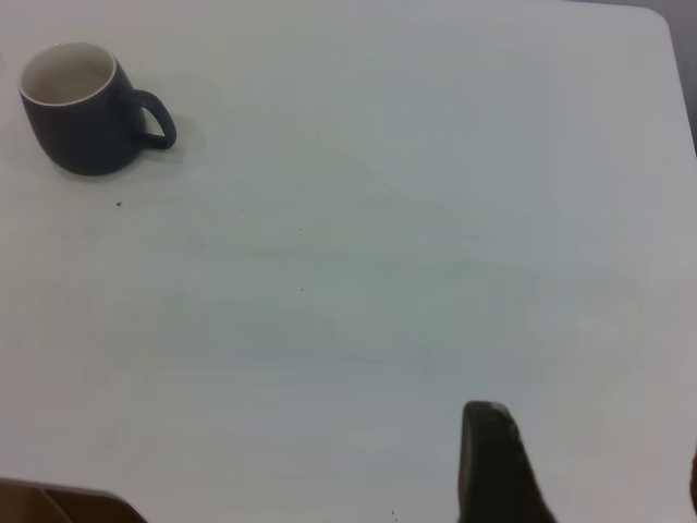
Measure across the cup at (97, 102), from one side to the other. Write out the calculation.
Actual size ≈ 8.8 cm
Edge pixels: (34, 130), (132, 87)
Apparent size = √((132 - 34)² + (130 - 87)²) = 107 px
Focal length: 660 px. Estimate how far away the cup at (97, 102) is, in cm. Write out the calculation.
Depth = focal length · actual size / apparent size = 660 · 8.8 / 107 = 54.3 cm
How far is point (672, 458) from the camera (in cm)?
46.3
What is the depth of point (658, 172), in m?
0.603
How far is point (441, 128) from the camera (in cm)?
63.6
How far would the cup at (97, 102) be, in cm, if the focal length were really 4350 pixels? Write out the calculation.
Depth = focal length · actual size / apparent size = 4350 · 8.8 / 107 = 357.8 cm
